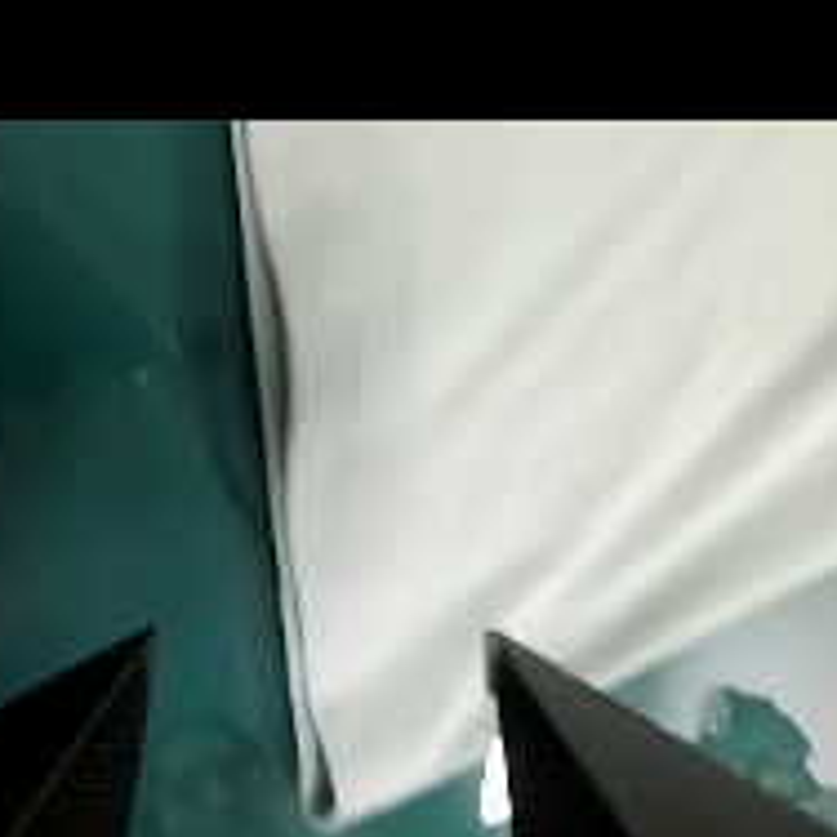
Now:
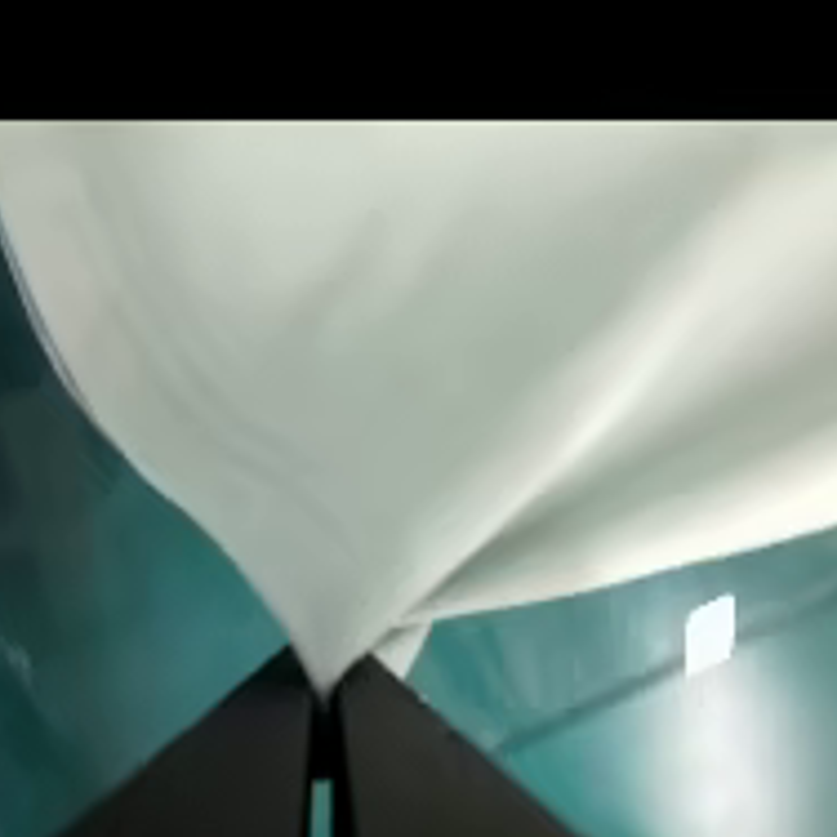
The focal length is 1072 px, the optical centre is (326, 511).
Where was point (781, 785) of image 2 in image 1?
out of view
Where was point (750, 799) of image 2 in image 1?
out of view
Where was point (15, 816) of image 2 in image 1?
out of view
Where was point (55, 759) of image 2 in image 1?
out of view
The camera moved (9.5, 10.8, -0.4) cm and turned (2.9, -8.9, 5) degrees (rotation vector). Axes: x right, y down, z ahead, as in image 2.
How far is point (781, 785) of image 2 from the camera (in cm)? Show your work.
Same point in image 1: out of view, so can't triangulate
Depth ~ 43.1 cm
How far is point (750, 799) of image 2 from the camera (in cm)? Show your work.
Same point in image 1: out of view, so can't triangulate
Depth ~ 42.5 cm
